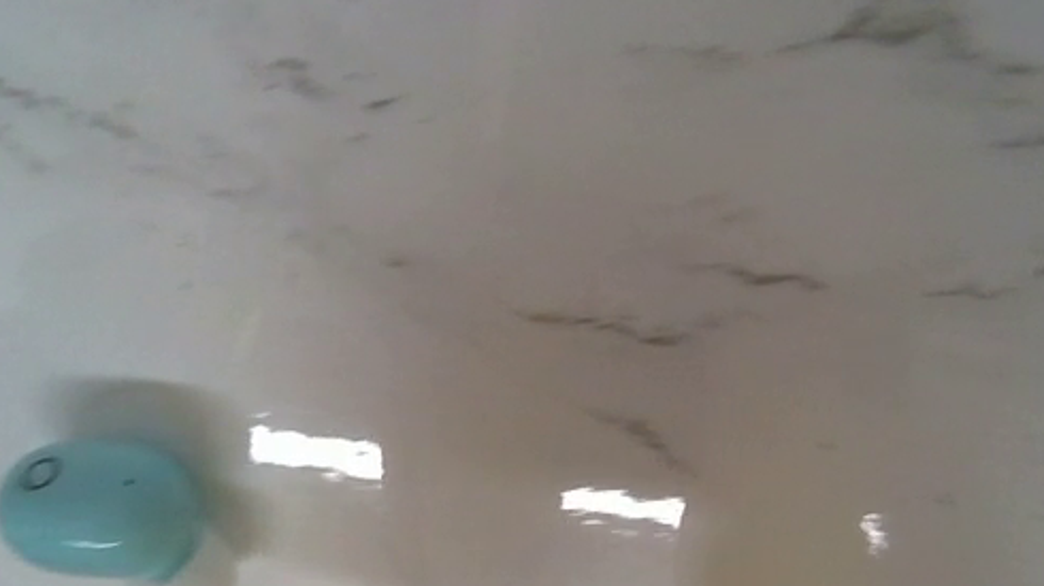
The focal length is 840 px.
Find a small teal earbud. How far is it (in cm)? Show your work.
Position in the image: (96, 508)
Endpoints: (96, 576), (107, 440)
Size in pixels = sqrt((107 - 96)^2 + (576 - 440)^2) = 136 px
Actual size ≈ 1.5 cm
Depth = focal length * actual size / size in pixels = 840 * 1.5 / 136 = 9.3 cm
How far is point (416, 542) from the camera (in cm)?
10.0
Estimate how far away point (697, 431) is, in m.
0.09
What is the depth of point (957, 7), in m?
0.07
